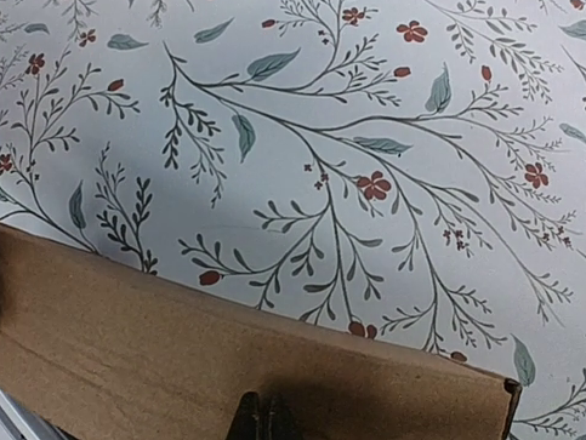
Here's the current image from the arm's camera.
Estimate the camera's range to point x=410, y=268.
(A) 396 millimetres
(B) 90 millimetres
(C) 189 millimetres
C

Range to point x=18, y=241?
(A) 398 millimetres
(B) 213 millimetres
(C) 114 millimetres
C

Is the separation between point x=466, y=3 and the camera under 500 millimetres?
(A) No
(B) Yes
B

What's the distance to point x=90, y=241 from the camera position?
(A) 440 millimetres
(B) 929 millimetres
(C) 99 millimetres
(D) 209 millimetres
D

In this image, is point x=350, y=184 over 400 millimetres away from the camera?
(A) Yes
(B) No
B

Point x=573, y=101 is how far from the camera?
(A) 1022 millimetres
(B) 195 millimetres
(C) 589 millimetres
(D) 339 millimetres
B

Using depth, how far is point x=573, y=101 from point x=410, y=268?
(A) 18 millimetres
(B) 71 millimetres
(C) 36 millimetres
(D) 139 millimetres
D

